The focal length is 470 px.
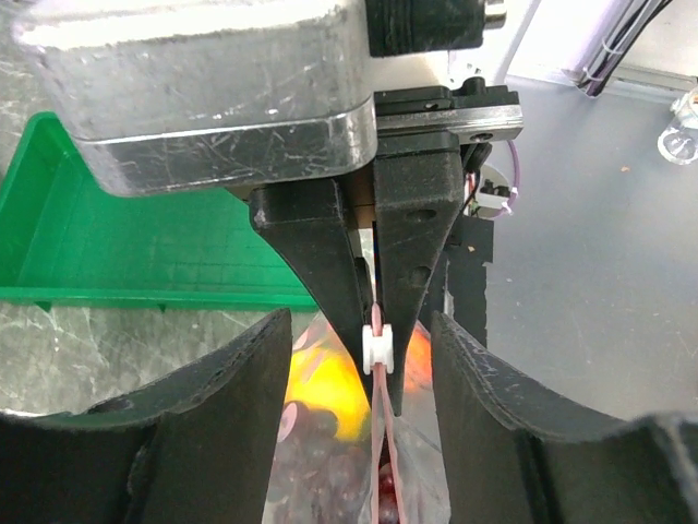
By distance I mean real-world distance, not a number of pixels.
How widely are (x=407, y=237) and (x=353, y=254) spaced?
0.016 metres

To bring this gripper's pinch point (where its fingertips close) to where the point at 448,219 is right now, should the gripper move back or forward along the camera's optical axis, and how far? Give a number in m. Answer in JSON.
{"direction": "back", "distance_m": 0.030}

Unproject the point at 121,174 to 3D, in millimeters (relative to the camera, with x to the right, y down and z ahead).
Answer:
(-33, -13, 71)

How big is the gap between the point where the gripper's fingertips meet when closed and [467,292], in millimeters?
461

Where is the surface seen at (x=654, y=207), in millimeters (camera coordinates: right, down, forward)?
(459, -81, 673)

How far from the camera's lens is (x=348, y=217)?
12.3 cm

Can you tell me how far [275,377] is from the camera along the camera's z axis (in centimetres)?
12.8

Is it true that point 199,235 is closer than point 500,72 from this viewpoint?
No

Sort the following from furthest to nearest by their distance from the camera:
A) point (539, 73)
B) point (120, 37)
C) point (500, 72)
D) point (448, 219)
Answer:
point (539, 73) > point (500, 72) > point (448, 219) > point (120, 37)

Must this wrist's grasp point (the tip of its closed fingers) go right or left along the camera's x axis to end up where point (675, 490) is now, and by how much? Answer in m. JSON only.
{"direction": "right", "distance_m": 0.020}

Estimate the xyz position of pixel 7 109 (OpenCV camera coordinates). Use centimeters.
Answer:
(-47.1, -21.0, 67.7)

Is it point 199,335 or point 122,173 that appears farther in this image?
point 199,335

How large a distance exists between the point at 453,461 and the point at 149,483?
67mm

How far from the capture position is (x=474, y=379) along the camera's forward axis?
8.9 centimetres

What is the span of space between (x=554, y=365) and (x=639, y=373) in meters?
0.110

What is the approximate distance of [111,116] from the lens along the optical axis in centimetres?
6.2

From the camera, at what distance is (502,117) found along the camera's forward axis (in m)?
0.116

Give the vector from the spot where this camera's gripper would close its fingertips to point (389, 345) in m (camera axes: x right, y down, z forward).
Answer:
(0.010, 0.010, 0.010)

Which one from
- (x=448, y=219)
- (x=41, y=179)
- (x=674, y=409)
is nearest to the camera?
(x=448, y=219)

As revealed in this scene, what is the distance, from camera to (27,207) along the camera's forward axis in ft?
1.895

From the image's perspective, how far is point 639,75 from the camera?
2.660 feet

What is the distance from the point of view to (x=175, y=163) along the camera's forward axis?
0.069 m

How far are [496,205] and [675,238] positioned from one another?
0.273m

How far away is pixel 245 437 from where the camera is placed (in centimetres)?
10.1

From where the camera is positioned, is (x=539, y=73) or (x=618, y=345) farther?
(x=539, y=73)

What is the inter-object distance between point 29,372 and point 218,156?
22.30 inches

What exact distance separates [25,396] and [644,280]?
0.755m
